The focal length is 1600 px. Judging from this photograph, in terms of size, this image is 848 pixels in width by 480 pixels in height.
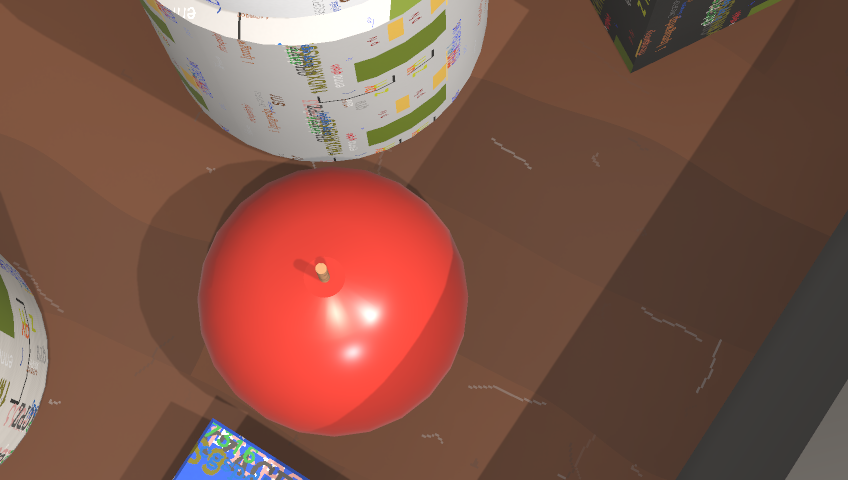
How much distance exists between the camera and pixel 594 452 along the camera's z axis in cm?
41.3

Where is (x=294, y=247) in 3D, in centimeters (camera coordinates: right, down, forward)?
(-3.0, 0.2, 36.4)

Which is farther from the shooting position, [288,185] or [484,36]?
[484,36]

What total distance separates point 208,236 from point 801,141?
0.529ft

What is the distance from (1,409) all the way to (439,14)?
142 millimetres

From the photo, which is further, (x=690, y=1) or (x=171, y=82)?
(x=171, y=82)

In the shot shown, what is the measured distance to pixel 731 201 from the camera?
1.399ft

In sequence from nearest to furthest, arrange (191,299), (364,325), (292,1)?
(292,1) → (364,325) → (191,299)

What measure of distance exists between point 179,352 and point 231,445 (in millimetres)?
43

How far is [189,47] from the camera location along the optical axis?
0.36 m

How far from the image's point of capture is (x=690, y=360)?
418 mm

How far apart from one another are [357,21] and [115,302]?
0.13 m

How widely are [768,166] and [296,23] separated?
156 mm

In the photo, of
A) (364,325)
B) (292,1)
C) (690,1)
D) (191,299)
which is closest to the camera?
(292,1)

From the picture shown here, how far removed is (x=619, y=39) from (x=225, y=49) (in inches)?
5.05

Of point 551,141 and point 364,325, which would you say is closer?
point 364,325

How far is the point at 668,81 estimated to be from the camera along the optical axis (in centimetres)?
43.4

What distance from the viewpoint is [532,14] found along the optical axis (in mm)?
438

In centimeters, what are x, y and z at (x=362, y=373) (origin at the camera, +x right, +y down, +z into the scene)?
(-1.4, 3.0, 36.4)

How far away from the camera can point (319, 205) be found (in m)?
0.37

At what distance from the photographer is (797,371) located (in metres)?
0.31

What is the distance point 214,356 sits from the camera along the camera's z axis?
0.38 metres

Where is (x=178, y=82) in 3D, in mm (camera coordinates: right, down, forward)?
(-67, -43, 436)
